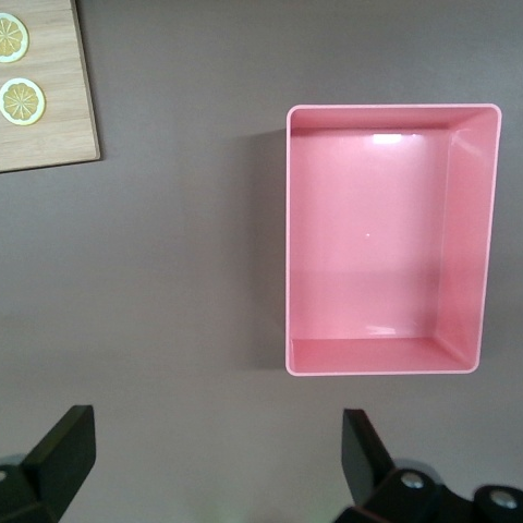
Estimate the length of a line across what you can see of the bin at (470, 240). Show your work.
Real span ≈ 25.3 cm
Edge pixels: (286, 240), (489, 240)
Span in pixels = 489 - 286 = 203 px
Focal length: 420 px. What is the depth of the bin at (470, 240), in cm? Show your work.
Depth = focal length * real span / span in pixels = 420 * 25.3 / 203 = 52.3 cm
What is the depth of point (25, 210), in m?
0.586
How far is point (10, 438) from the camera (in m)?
0.647
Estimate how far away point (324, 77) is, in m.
0.555
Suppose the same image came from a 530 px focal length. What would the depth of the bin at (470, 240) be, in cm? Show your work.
Depth = focal length * real span / span in pixels = 530 * 25.3 / 203 = 66.1 cm
